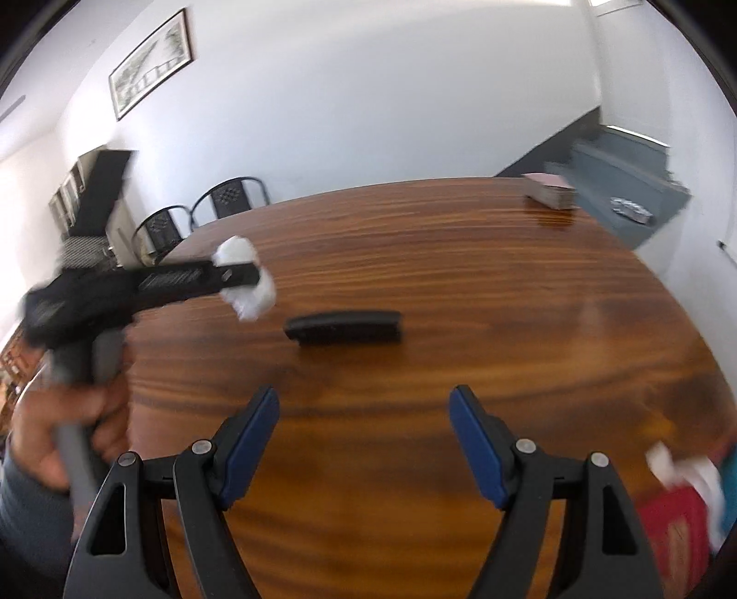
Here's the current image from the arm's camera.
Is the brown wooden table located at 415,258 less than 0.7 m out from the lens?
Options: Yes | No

Yes

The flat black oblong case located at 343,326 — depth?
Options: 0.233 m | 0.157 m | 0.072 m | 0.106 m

0.233 m

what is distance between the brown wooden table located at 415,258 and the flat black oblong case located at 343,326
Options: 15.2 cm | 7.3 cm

15.2 cm

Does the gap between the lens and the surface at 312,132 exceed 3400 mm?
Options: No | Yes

No

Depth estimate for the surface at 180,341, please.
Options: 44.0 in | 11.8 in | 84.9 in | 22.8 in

11.8 in

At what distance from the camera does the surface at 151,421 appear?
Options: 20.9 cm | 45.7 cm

20.9 cm

